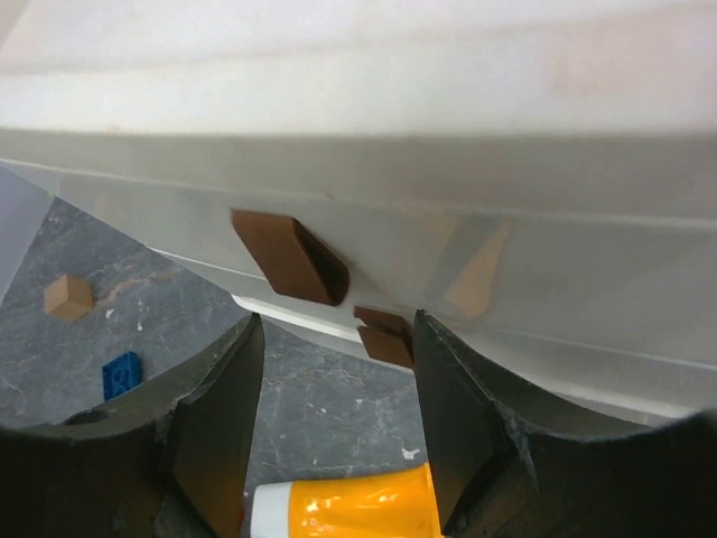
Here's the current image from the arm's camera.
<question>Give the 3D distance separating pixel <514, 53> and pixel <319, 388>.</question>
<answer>0.289m</answer>
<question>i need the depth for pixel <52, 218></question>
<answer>0.550m</answer>
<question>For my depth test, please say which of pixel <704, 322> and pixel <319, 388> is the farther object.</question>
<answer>Pixel <319, 388></answer>
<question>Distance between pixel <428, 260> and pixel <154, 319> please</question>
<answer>0.366m</answer>
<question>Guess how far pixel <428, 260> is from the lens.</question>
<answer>0.115m</answer>
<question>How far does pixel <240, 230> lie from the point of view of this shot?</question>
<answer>0.126m</answer>
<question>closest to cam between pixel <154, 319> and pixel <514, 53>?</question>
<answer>Pixel <514, 53></answer>
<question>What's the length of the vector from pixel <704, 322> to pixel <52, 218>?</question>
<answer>0.625m</answer>
